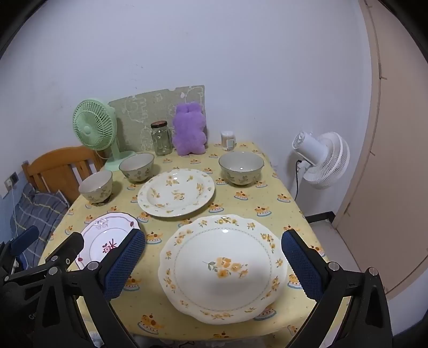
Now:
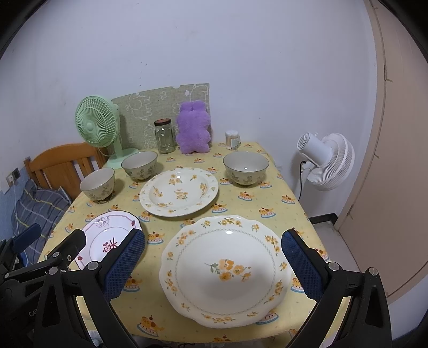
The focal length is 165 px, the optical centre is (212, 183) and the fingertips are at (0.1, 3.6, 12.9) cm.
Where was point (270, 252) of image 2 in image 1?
[266, 249]
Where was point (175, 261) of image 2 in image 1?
[173, 260]
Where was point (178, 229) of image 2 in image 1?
[175, 228]
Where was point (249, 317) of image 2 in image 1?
[247, 313]
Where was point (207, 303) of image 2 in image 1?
[205, 300]
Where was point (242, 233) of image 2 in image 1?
[239, 231]
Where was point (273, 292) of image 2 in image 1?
[270, 288]
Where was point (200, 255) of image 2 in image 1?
[198, 254]
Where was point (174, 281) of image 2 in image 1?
[173, 279]
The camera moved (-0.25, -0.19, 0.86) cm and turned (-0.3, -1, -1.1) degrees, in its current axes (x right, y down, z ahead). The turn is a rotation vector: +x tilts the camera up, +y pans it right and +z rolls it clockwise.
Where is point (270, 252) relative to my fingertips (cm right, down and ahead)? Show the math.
Same point in image 1: (266, 249)
Lens distortion: too large to triangulate
Depth ~ 26.6 cm
Right of the camera ~ 10.4 cm
Down from the camera ~ 12.4 cm
From the fingertips = (right, down, depth) - fingertips = (10.4, 12.4, 26.6) - (0.1, 3.6, 12.9) = (10.3, 8.8, 13.7) cm
If I closed now, would that point be between the fingertips? no
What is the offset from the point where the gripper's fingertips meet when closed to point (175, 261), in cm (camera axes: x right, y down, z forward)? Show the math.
Same point in image 1: (173, 260)
Lens distortion: too large to triangulate
Depth ~ 26.0 cm
Right of the camera ~ -6.5 cm
Down from the camera ~ 13.6 cm
From the fingertips = (right, down, depth) - fingertips = (-6.5, 13.6, 26.0) - (0.1, 3.6, 12.9) = (-6.6, 10.0, 13.1) cm
If I closed now, would that point be between the fingertips? no
